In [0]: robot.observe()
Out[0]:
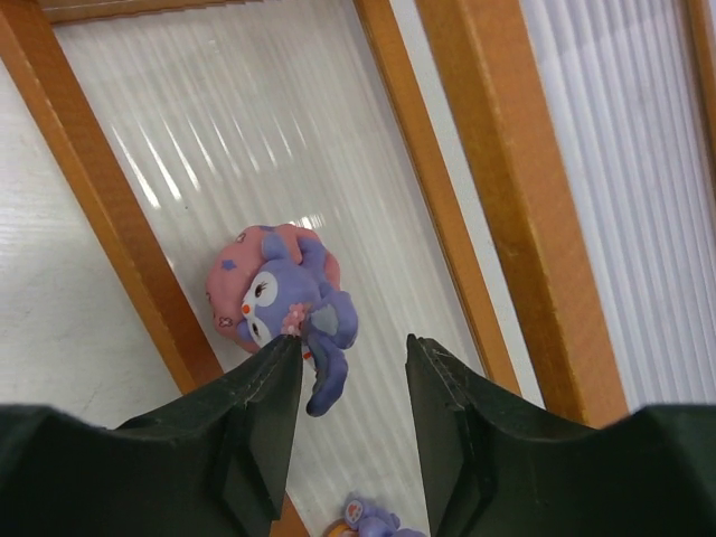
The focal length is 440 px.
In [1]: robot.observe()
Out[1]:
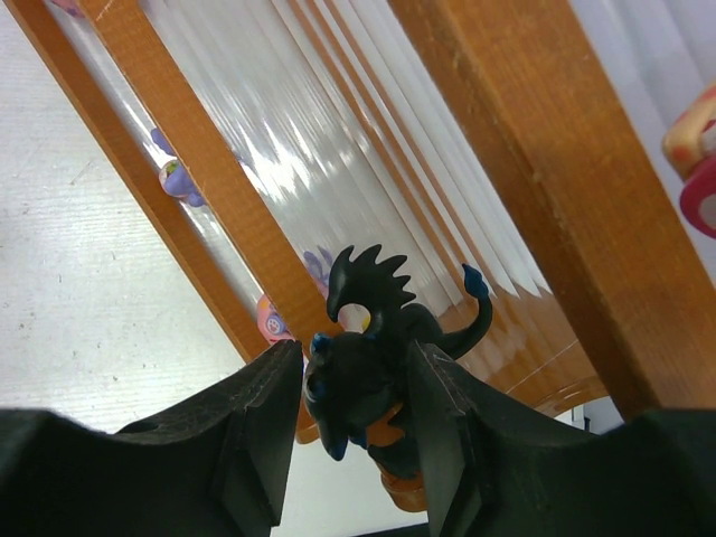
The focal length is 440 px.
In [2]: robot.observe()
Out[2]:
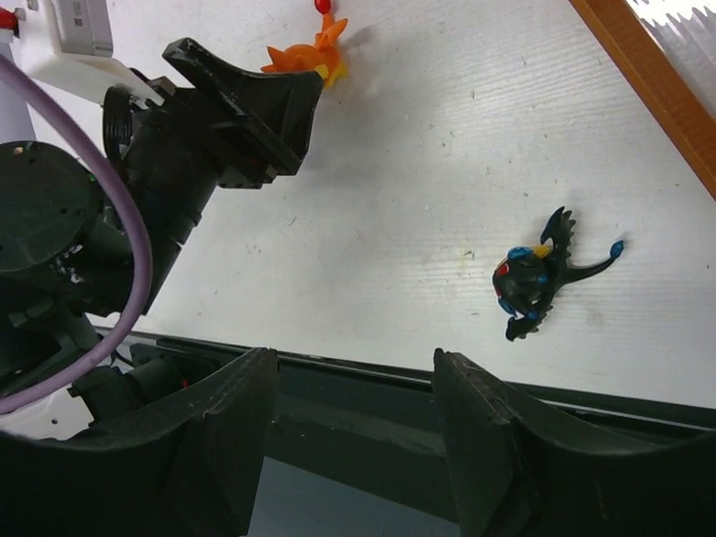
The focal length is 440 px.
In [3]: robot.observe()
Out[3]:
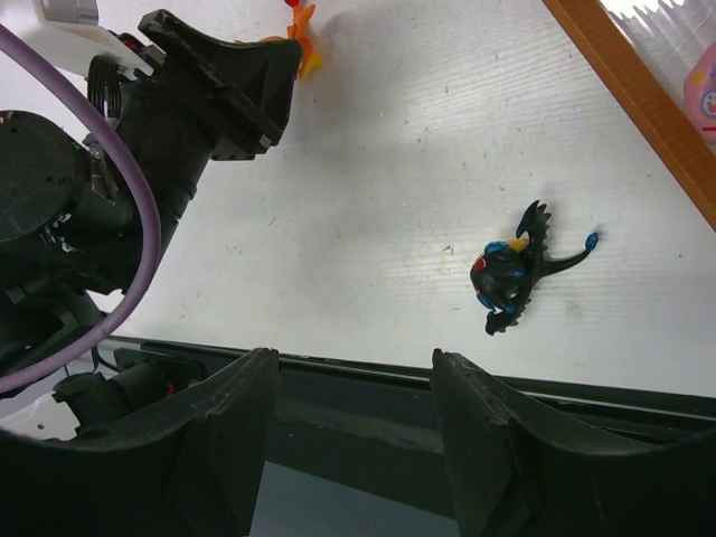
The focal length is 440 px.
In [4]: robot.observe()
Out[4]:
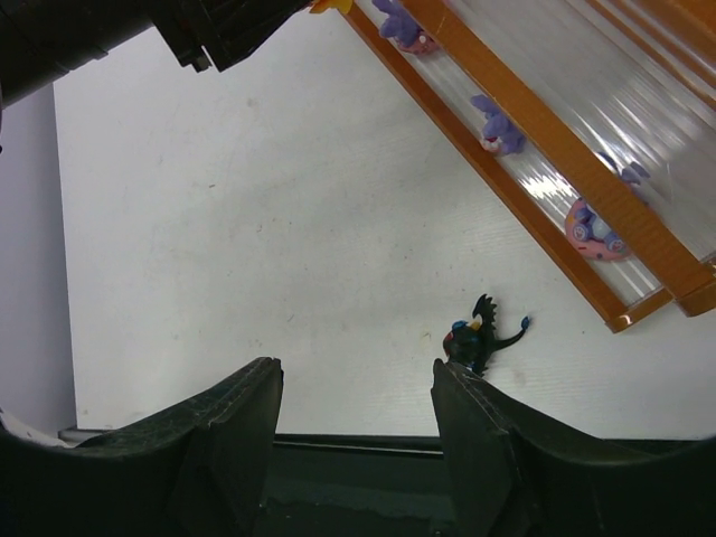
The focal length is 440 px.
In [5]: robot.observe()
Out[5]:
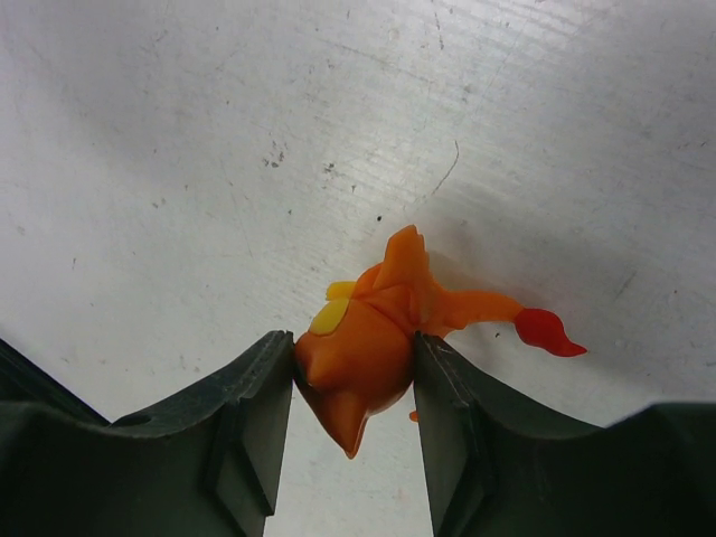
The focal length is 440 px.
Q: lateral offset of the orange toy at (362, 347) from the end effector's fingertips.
right: 0.5 cm
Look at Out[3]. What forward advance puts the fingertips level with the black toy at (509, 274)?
about 9.0 cm
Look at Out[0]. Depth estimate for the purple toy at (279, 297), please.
about 15.4 cm
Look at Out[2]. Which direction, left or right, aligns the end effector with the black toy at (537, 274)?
right
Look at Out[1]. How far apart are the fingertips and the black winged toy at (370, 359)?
about 1.8 cm
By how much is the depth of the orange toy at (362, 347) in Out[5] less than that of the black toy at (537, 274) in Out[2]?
14.3 cm
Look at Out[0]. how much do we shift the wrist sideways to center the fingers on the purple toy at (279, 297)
left: 2.3 cm
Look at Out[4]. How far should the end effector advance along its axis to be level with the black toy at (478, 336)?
about 13.5 cm
